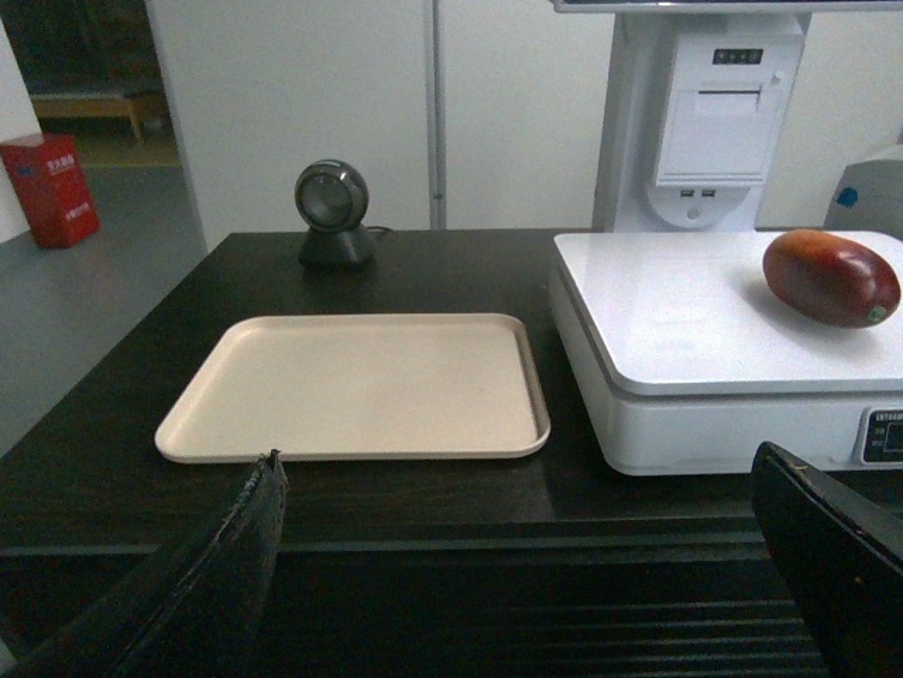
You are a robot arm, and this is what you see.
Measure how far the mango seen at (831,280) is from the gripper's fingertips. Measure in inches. 14.9 inches
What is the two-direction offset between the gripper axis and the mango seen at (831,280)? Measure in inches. right 9.5 inches, down 3.3 inches
